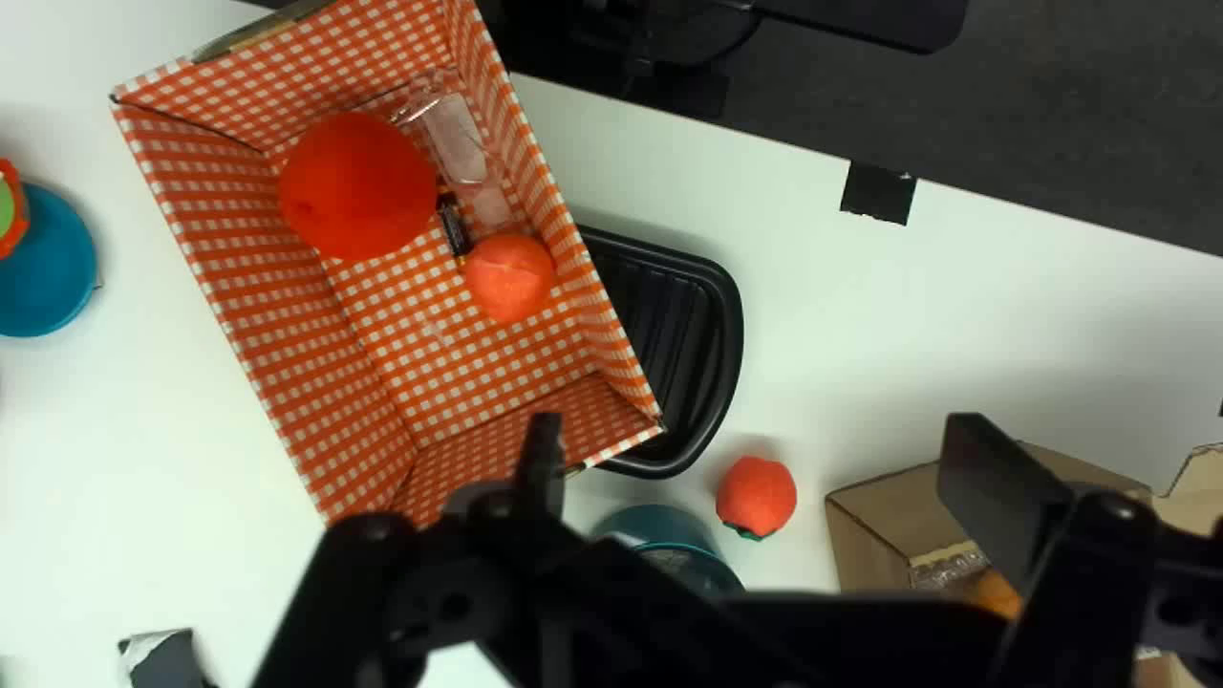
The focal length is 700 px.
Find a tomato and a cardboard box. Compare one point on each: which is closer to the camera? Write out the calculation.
Tomato: at (358, 189), depth ≈ 37.5 cm
Cardboard box: at (893, 528), depth ≈ 43.9 cm
Comparison: 37.5 < 43.9
Closer to the camera: tomato
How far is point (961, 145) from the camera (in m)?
1.215
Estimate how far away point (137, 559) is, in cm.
48.7
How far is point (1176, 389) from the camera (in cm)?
52.1
